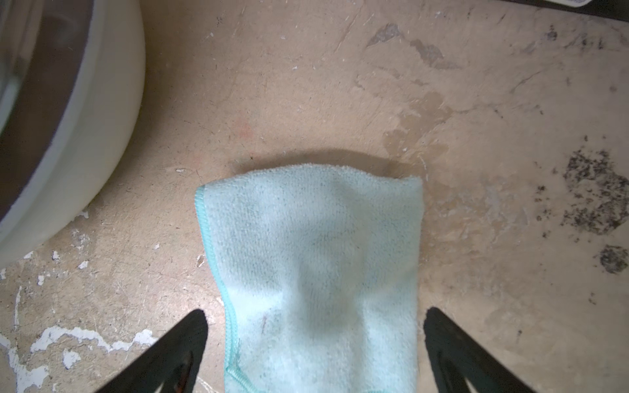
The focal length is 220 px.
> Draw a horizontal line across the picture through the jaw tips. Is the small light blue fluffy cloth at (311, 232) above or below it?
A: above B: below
A
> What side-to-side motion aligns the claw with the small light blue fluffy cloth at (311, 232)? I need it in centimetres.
Left by 0.2 cm
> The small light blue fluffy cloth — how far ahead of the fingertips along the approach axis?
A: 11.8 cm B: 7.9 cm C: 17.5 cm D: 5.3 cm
D
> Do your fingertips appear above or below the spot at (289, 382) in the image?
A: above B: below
A
